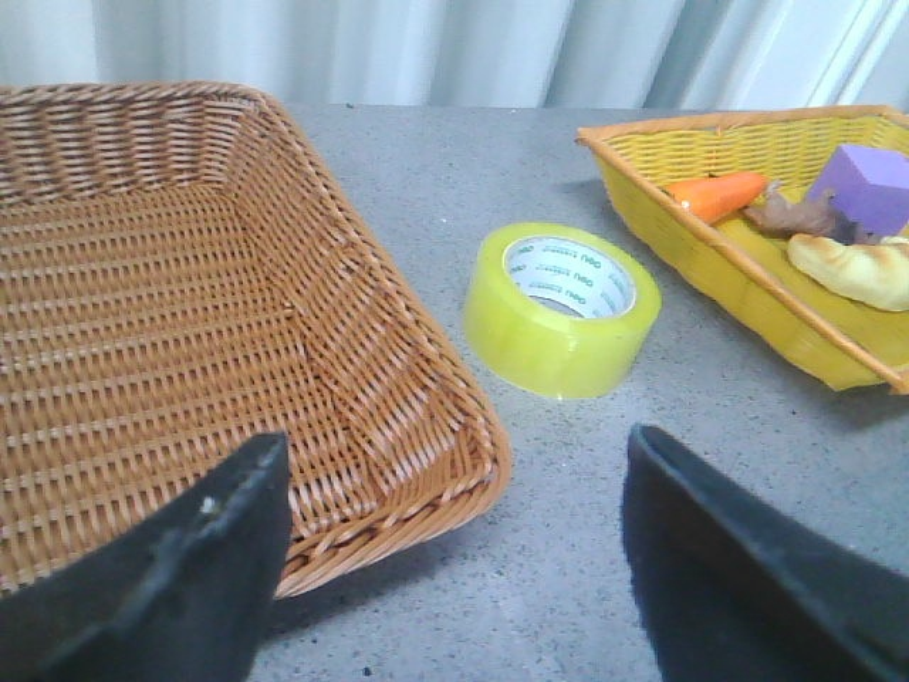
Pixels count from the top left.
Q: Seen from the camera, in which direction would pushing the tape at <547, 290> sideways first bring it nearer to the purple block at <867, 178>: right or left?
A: right
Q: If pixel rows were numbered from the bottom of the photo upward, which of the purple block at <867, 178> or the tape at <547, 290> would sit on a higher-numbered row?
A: the purple block
